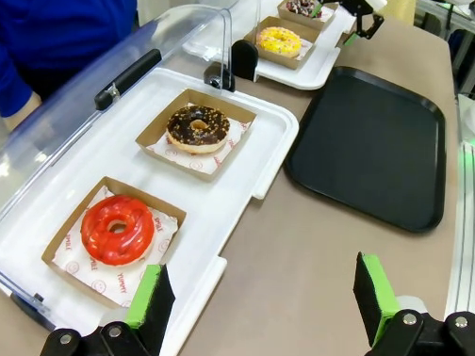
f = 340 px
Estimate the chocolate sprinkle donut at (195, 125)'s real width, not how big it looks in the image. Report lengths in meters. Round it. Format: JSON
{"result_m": 0.10}
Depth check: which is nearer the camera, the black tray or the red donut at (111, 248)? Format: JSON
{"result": "red donut"}
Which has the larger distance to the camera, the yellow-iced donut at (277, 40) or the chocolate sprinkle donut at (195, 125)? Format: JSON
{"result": "yellow-iced donut"}
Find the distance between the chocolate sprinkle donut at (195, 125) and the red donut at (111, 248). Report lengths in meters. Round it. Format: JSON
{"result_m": 0.23}
